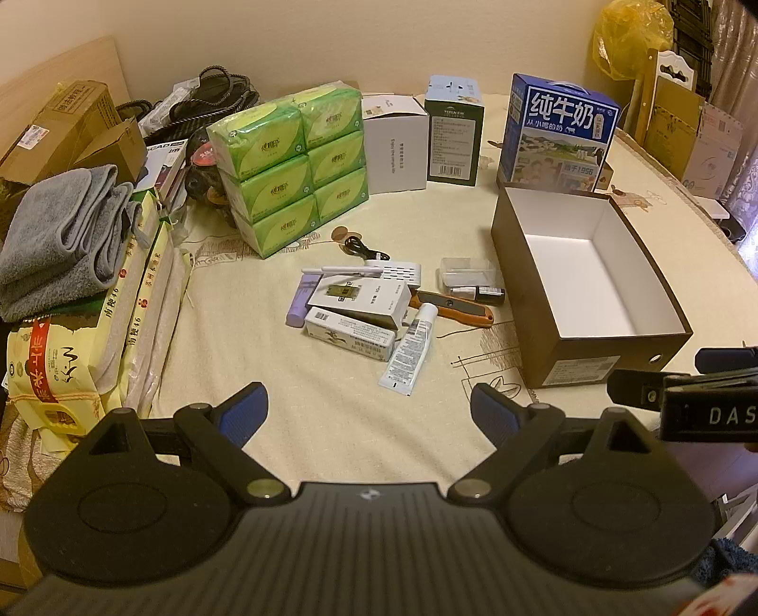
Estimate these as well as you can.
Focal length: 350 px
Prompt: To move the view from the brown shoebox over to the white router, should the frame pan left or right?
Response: Left

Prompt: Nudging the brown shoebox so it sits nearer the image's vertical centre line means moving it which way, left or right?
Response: Left

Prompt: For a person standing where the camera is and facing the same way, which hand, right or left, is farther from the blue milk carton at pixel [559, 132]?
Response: Left

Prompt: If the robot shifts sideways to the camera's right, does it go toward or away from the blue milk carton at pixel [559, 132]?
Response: Toward

